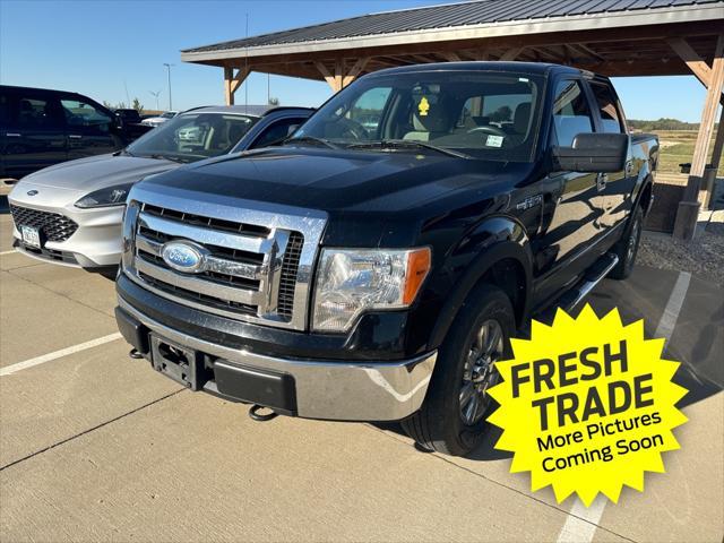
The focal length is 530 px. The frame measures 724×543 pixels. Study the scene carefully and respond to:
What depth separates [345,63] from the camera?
1220 cm

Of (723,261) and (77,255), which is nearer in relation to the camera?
(77,255)

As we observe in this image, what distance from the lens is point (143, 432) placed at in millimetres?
2736

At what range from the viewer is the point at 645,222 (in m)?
8.47

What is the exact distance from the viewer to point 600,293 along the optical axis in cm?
517

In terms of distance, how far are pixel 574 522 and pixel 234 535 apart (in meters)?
1.40

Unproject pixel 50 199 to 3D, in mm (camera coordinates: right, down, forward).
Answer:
(-2592, -597, 4418)

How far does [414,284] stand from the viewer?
1.93 meters

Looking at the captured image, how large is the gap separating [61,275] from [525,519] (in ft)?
15.9

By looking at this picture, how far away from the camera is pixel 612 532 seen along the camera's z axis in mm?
2178

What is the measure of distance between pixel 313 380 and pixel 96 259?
10.1 feet

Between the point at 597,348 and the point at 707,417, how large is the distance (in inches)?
40.2

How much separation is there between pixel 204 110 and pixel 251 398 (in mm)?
4731

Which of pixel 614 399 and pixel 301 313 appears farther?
pixel 614 399

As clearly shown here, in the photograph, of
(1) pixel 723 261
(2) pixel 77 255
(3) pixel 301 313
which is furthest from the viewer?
(1) pixel 723 261

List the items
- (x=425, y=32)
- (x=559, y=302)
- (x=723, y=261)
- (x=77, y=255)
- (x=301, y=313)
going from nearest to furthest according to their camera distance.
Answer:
(x=301, y=313) < (x=559, y=302) < (x=77, y=255) < (x=723, y=261) < (x=425, y=32)

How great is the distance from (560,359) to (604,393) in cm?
29

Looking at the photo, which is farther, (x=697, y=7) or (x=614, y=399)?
(x=697, y=7)

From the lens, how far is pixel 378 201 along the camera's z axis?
6.70ft

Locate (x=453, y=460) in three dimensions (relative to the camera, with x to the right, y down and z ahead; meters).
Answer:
(0.45, 0.93, 2.60)

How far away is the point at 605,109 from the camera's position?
4324mm

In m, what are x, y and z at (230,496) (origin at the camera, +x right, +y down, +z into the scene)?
(-0.57, 0.98, 2.31)

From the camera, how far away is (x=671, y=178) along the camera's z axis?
9312 millimetres
